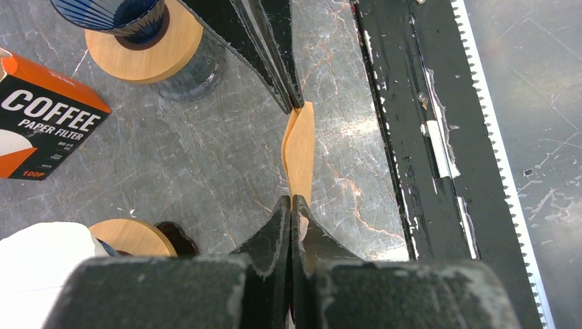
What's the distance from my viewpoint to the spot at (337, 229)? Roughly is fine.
14 inches
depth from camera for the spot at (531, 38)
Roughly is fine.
14 inches
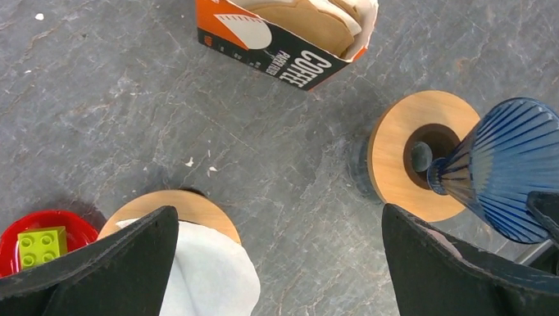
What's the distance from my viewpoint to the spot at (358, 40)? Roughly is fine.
12 inches
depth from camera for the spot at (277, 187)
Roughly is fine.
16 inches
